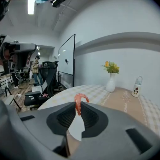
Please compare pixel 118,88 and pixel 62,73 and say which is nearer to the camera. I'd say pixel 118,88.
Tell me if pixel 86,52 is farther away than pixel 43,52. Nope.
Is pixel 116,102 more remote from the camera than pixel 79,80? Nope.
What's the spatial distance between pixel 79,80 and pixel 86,52? Around 775 mm, point to point.
distance camera pixel 46,64 Around 1003 mm.
